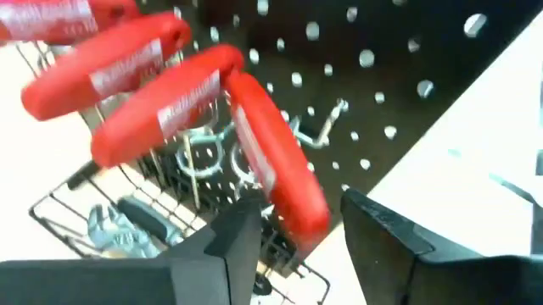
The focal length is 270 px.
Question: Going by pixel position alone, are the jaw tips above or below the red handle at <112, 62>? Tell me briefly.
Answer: In the photo, the jaw tips are below the red handle at <112, 62>.

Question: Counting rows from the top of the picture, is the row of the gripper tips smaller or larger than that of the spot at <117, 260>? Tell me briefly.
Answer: The row number is smaller for the gripper tips.

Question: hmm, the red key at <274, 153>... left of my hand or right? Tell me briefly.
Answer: Left, that's it.

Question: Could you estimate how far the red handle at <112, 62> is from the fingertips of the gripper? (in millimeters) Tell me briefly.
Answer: 100 millimetres in a straight line.

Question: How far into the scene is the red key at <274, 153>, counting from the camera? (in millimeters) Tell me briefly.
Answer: 96 millimetres from the camera.

